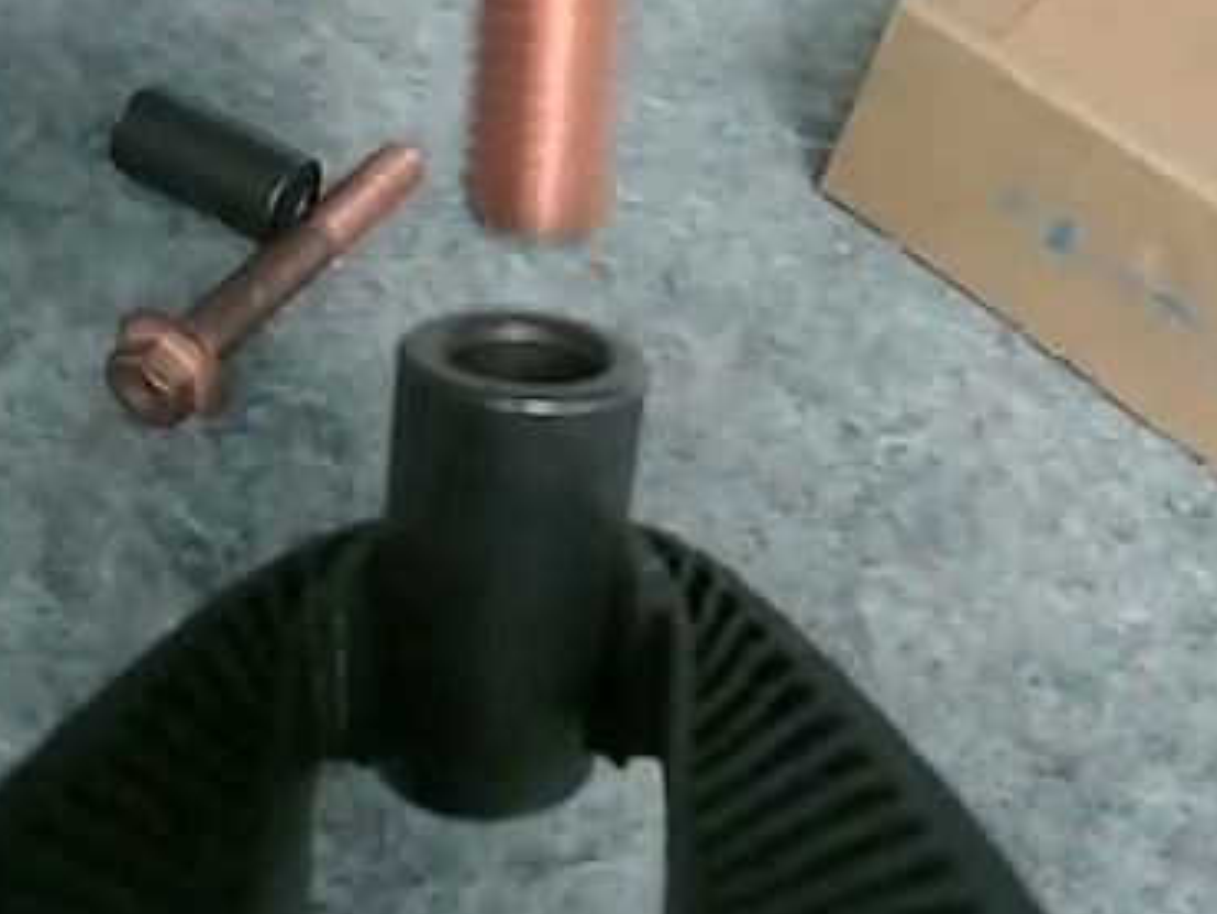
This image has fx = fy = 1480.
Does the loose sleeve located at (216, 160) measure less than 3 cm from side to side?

Yes.

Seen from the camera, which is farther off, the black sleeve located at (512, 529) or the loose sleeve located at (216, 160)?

The loose sleeve.

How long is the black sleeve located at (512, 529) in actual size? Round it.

Approx. 4 cm.

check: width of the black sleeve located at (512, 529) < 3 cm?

Yes.

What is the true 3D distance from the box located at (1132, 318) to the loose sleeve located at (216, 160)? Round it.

Approx. 17 cm.

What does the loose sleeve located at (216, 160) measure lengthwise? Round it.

Approx. 4 cm.

